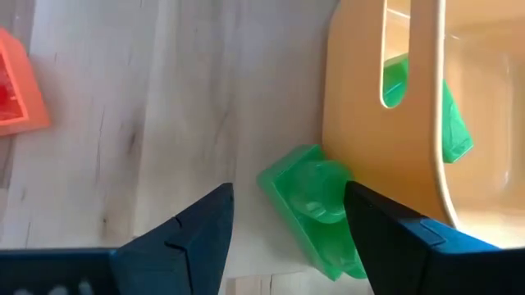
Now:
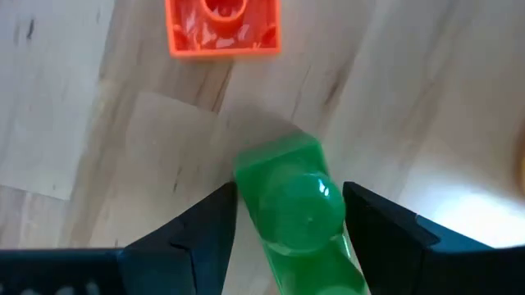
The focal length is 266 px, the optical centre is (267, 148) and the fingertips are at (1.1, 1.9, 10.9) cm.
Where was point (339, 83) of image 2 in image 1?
[137, 132]
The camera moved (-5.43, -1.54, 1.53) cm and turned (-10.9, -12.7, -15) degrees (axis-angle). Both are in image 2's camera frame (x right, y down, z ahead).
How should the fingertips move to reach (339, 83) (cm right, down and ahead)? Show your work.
Same point in image 1: (137, 132)
Lens distortion: small
Corrected for the turn = (137, 132) rotated by (10.9, 12.7, 15) degrees = (214, 59)
Parallax in x = 214 - 339 = -125 px
Pixels from centre = 214 - 267 = -53 px
Depth = (focal length * move right - pixels from centre * move ahead) / parallax = (266 * (-5.43) - (-53) * 1.53) / (-125) = (-1444.38 - (-81.09)) / (-125) = -1363.29 / (-125) = 10.9 cm
Right of the camera = (x - centre x) * depth / focal length = (339 - 267) * 10.9 / 266 = 3.0 cm
Down from the camera = (y - centre y) * depth / focal length = (83 - 148) * 10.9 / 266 = -2.7 cm
Offset = (right, down, depth) - fingertips = (3.0, -2.7, 10.9) - (1.1, 1.9, 10.9) = (1.9, -4.6, 0.0) cm
If I closed now, would that point be between the fingertips? no
